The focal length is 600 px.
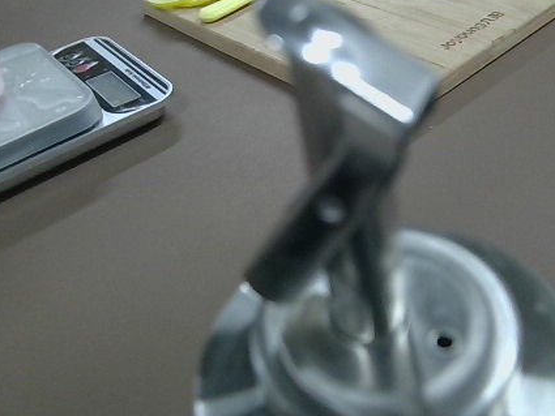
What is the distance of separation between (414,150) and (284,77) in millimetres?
133

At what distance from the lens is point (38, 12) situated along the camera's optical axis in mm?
648

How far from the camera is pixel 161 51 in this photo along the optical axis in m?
0.531

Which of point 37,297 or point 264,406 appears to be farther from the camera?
point 37,297

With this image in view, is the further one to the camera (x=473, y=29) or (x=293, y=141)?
(x=473, y=29)

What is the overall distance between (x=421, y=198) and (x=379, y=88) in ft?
0.941

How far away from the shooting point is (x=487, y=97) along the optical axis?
400 millimetres

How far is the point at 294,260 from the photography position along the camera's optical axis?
7.2 centimetres

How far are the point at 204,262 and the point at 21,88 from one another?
20.6 cm

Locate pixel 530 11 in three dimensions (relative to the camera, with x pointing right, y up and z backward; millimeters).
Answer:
(195, 152, -447)

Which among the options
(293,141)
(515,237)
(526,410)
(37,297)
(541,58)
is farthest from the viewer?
(541,58)

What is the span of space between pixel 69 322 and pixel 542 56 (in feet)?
1.183

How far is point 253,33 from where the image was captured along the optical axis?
0.493 metres

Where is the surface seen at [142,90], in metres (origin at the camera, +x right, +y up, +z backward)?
(-0.096, 0.084, -0.440)

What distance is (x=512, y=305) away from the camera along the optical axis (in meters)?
0.082

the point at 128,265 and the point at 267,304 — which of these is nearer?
the point at 267,304

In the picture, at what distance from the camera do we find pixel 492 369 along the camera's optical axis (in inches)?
3.01

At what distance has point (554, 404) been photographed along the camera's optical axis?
3.01 inches

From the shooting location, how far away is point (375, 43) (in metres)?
0.063

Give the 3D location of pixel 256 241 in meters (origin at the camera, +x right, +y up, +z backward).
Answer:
(-0.011, -0.019, -0.334)

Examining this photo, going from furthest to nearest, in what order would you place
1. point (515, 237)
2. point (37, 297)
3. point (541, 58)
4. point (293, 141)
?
1. point (541, 58)
2. point (293, 141)
3. point (37, 297)
4. point (515, 237)

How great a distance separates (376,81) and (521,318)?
0.156 ft

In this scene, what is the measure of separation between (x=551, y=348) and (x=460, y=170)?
0.279 meters
